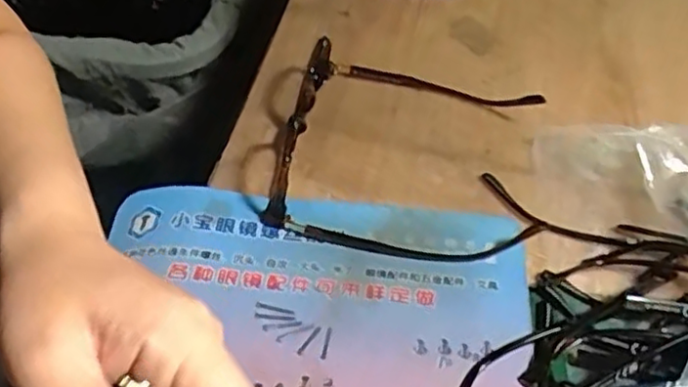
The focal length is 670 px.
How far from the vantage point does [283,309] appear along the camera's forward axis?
34.5 cm

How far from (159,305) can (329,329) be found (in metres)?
0.145

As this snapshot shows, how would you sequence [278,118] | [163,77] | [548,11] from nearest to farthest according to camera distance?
[278,118], [548,11], [163,77]

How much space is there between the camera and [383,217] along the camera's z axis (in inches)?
14.96

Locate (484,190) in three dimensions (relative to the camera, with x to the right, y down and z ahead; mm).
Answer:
(85, -2, 405)

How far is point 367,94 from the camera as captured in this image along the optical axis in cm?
45.5

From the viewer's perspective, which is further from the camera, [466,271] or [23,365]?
[466,271]

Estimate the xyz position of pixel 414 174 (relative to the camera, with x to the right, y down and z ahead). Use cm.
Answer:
(4.3, -1.2, 40.9)

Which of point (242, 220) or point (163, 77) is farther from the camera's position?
point (163, 77)

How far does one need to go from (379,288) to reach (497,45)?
231 mm

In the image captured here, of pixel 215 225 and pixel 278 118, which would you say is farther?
pixel 278 118

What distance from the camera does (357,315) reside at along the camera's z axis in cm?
34.7

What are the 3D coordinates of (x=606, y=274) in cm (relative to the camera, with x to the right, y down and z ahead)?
(14.5, 4.5, 37.0)

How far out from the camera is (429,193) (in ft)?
1.310

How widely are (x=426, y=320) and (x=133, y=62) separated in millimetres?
421

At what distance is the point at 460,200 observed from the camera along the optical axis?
1.300 feet

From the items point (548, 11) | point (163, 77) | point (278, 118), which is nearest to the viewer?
point (278, 118)

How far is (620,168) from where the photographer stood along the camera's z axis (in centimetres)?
41.8

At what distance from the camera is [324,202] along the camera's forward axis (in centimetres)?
38.4

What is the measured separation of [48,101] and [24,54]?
3.8cm

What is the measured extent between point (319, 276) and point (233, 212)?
2.51 inches

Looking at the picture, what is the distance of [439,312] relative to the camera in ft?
1.149

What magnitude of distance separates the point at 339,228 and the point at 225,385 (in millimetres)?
179
